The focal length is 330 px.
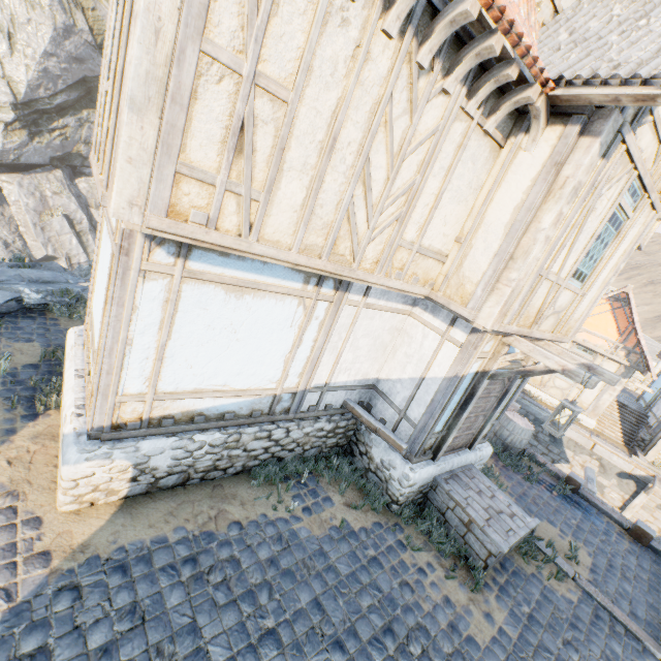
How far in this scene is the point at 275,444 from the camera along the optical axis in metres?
6.03

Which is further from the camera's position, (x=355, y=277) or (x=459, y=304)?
(x=459, y=304)

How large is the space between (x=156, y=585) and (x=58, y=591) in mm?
980

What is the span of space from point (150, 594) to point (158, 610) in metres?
0.21

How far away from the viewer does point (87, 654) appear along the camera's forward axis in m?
3.28

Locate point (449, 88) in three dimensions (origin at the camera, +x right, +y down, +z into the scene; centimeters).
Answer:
(138, -279, 381)

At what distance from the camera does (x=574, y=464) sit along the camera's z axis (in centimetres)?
1461

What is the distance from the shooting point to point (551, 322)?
6.22 m

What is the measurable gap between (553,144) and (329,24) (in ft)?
10.8

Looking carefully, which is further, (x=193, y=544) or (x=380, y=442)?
(x=380, y=442)

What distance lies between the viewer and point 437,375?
6.06m

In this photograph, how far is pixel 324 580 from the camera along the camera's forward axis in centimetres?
478

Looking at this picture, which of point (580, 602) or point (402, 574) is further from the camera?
point (580, 602)

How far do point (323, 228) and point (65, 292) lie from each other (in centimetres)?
820

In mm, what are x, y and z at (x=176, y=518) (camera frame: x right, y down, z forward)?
(-2234, 2727, 4781)

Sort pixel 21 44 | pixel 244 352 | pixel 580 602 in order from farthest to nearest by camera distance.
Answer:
pixel 21 44, pixel 580 602, pixel 244 352

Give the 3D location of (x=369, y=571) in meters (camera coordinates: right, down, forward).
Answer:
(0.60, 3.76, 5.15)

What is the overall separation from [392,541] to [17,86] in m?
34.1

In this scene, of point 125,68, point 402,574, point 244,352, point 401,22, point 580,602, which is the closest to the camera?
point 125,68

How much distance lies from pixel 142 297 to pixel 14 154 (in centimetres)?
3085

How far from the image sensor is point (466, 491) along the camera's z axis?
6637 mm

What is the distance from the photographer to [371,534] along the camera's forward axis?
5781 mm

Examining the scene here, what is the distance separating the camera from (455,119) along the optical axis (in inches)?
165
